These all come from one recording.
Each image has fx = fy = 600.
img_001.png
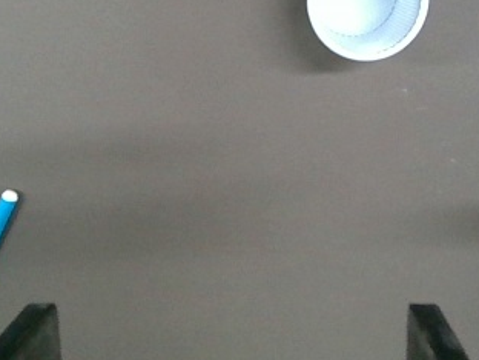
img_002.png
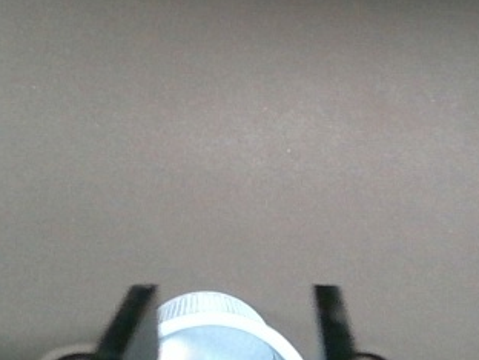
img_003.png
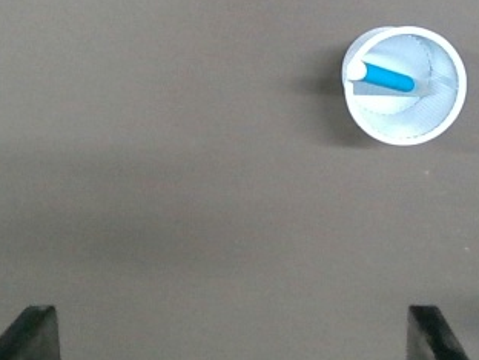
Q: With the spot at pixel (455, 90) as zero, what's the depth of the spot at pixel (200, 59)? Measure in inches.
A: 3.9 inches
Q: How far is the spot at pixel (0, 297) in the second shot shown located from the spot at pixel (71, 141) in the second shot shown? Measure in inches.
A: 3.5 inches
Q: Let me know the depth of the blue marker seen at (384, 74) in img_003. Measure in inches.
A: 17.9 inches
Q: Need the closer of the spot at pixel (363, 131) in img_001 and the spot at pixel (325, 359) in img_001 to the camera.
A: the spot at pixel (363, 131) in img_001
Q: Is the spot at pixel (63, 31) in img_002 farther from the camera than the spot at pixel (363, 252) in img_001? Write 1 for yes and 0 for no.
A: 0
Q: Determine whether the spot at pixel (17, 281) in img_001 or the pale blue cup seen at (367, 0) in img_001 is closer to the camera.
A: the pale blue cup seen at (367, 0) in img_001
